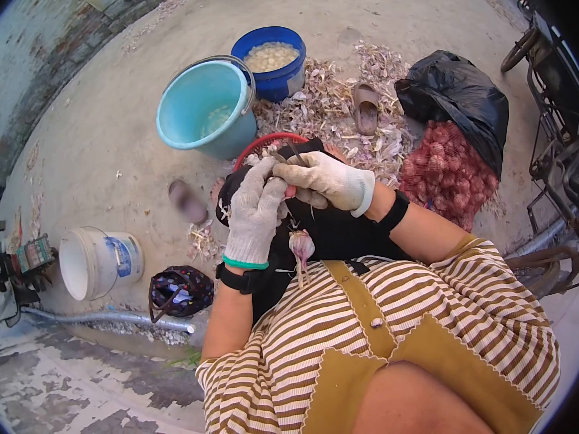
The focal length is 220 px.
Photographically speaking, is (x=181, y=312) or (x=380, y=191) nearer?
(x=380, y=191)

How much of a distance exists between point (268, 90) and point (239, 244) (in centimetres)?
70.1

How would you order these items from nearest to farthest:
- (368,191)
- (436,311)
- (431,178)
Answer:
(436,311), (368,191), (431,178)

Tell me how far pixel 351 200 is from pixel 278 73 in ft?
1.764

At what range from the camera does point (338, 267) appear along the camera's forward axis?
1.139ft

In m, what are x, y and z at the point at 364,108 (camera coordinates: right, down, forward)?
(0.301, -0.424, 0.766)

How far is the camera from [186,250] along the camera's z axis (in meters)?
0.866

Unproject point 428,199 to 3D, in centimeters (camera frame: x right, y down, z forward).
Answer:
(51.5, -6.4, 70.4)

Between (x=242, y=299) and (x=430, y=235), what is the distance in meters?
0.279

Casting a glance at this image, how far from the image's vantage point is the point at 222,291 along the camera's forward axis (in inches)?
11.37

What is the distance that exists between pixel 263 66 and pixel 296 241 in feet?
2.193

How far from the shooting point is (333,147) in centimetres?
78.5

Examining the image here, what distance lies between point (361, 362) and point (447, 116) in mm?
755

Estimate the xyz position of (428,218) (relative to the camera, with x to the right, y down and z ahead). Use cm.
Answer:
(19.4, 0.1, 26.7)

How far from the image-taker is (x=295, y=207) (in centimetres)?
43.4

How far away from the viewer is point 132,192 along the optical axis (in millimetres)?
913

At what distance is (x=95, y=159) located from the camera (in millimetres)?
935

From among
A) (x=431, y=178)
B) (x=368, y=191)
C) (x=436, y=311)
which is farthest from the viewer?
(x=431, y=178)

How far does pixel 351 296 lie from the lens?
0.238 m

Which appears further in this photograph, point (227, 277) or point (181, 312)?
point (181, 312)

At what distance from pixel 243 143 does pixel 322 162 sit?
0.577 metres

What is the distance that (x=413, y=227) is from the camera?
0.274 meters

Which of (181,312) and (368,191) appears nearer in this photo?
(368,191)
